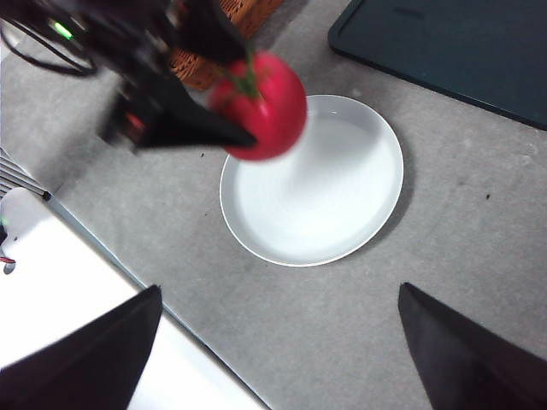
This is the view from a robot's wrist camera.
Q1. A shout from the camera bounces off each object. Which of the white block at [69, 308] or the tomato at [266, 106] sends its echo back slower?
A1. the white block

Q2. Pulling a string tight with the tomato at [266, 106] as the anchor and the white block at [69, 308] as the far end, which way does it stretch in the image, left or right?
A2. left

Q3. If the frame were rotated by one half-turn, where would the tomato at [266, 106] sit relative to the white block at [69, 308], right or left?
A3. left

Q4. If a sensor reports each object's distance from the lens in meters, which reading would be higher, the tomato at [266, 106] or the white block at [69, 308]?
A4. the white block

